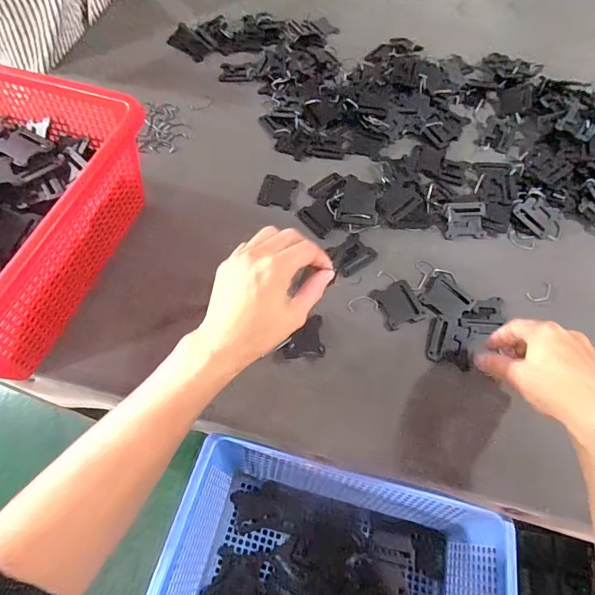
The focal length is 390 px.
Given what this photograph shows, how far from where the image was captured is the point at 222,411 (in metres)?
0.368

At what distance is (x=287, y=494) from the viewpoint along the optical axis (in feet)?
1.505

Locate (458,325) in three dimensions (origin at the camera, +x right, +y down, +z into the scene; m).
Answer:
(0.172, 0.030, 0.421)

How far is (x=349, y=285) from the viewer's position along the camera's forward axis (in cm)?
44.5

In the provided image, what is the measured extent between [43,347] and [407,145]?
503 mm

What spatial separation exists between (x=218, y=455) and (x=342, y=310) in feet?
0.654

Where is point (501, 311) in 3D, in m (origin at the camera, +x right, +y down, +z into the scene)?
(0.223, 0.016, 0.431)

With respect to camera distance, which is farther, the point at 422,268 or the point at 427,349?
the point at 422,268

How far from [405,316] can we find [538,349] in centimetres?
13.9

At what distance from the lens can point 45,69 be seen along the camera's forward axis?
0.649 meters

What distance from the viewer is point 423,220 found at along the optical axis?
19.19 inches

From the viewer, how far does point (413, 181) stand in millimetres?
513

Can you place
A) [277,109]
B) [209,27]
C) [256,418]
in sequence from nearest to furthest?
[256,418]
[277,109]
[209,27]

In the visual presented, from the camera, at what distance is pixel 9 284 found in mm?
297

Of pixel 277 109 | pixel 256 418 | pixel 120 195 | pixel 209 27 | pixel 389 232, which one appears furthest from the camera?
pixel 209 27

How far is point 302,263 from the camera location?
0.303 m

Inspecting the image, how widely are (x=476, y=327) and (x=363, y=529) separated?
25.8 centimetres

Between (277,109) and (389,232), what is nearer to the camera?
(389,232)

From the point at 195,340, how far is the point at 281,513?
27.3cm

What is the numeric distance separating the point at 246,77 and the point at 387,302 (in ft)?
1.426

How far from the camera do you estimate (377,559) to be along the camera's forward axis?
433 mm

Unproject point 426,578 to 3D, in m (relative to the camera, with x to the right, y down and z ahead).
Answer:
(0.140, 0.305, 0.428)

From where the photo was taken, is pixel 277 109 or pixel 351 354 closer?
pixel 351 354
